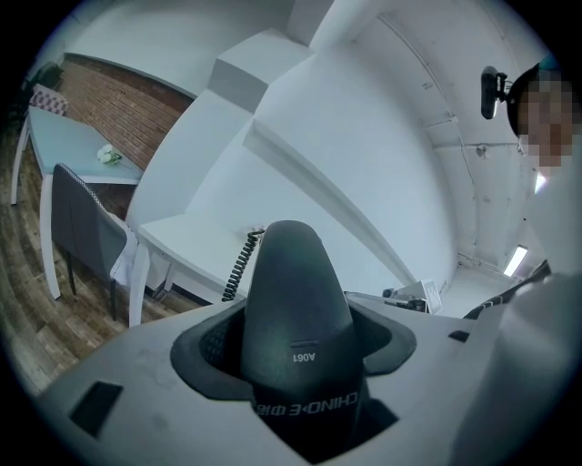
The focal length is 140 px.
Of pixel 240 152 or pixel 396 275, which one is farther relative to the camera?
pixel 396 275

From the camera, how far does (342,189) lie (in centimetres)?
96.5

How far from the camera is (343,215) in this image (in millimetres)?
1199

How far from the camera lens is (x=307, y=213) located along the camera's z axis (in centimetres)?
110.5

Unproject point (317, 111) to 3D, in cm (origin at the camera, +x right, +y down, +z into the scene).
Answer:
(17.4, -86.5, 78.6)

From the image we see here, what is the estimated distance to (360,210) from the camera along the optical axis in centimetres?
105.6

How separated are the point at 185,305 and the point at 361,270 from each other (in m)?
1.753

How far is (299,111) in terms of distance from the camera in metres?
0.757

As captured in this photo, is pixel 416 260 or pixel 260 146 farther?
pixel 416 260

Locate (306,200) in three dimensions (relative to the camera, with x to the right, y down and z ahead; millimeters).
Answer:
(108, -255, 1079)

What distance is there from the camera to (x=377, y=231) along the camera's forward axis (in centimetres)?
117.8

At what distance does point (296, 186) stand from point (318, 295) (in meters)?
1.026

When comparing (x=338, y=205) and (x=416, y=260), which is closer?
(x=338, y=205)

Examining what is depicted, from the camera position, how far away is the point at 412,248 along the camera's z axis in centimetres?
140.8

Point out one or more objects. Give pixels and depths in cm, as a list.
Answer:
- handset (296, 292): 8.9 cm

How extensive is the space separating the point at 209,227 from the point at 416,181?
6.678 feet

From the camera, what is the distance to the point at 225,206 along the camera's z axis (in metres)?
0.922

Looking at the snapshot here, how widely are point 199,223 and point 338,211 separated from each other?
1.067 metres
